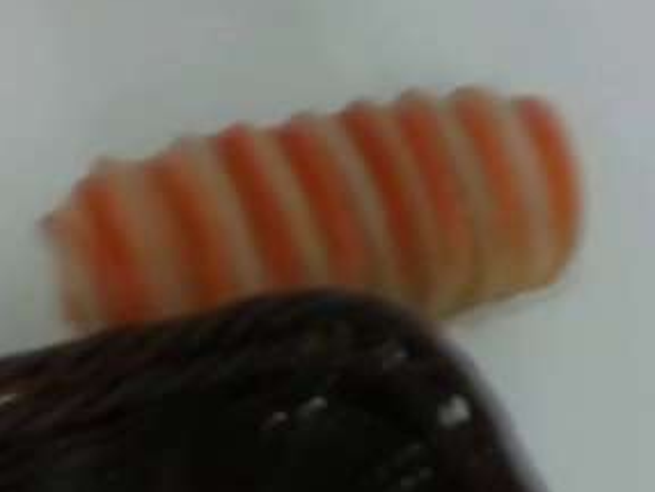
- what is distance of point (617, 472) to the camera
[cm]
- approximately 38 cm
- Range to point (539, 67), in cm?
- approximately 44 cm
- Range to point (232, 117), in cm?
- approximately 40 cm
